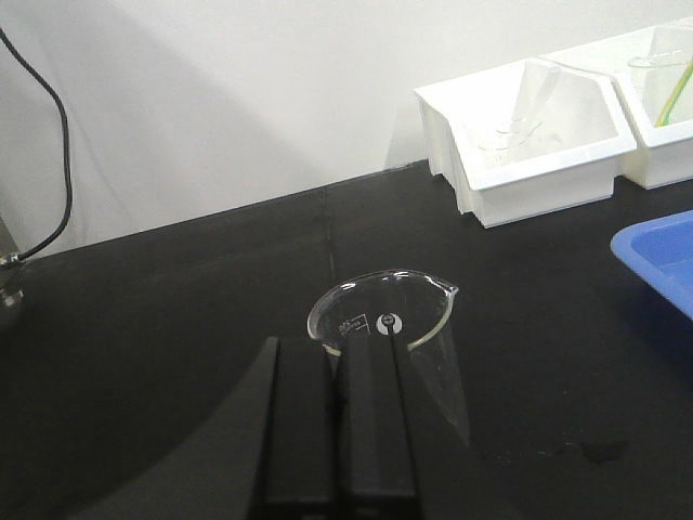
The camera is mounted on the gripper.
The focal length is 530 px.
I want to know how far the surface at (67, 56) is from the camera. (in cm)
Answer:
71.0 cm
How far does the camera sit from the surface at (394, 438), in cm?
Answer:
8.1 cm
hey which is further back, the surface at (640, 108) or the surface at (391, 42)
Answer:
the surface at (391, 42)
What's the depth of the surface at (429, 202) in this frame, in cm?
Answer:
63.7 cm
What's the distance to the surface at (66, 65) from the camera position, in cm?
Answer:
71.4 cm
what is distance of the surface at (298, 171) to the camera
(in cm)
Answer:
78.8 cm
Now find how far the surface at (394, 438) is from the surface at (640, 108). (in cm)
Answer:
52.5 cm
